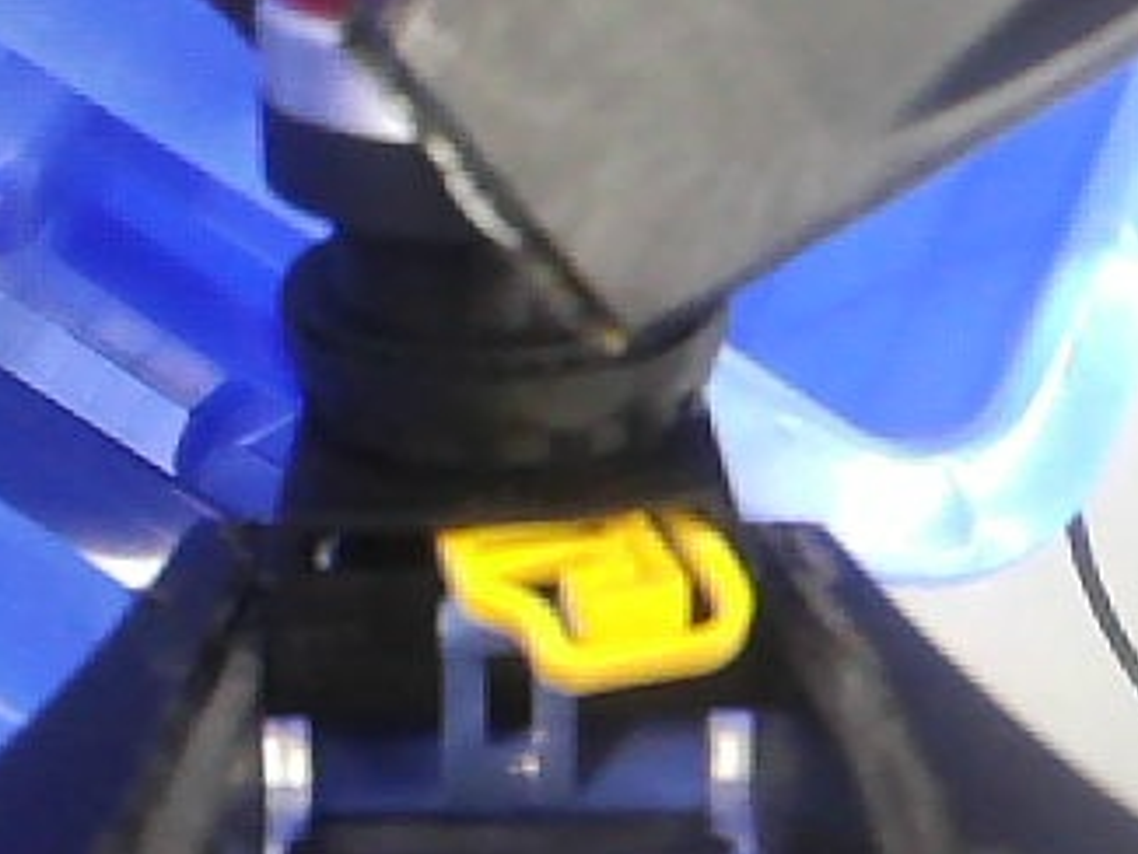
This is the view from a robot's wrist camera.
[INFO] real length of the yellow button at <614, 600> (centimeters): 1.7
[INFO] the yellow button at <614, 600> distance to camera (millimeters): 104
